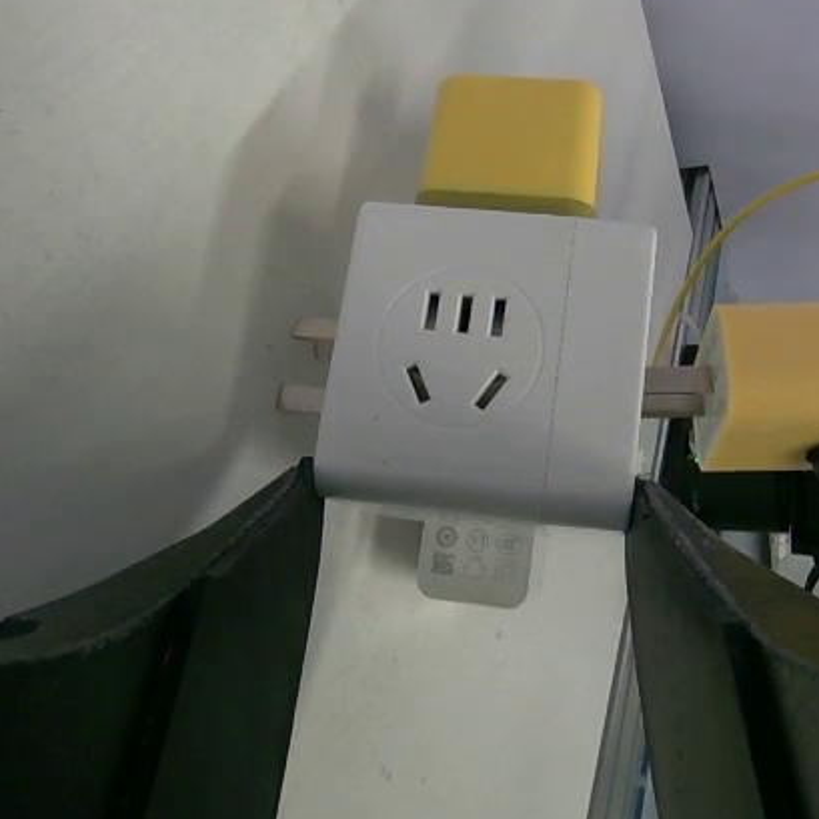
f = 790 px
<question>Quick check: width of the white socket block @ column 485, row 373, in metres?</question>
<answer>0.056 metres or so.</answer>
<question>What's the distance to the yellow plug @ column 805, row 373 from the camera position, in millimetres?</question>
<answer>152 millimetres or so.</answer>
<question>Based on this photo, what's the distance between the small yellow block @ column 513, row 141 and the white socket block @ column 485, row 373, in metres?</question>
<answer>Close to 0.070 metres.</answer>
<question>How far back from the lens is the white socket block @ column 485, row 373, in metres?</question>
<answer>The camera is 0.143 metres from the white socket block @ column 485, row 373.</answer>
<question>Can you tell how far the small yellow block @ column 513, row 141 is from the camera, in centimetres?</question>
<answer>It's roughly 18.4 centimetres from the lens.</answer>
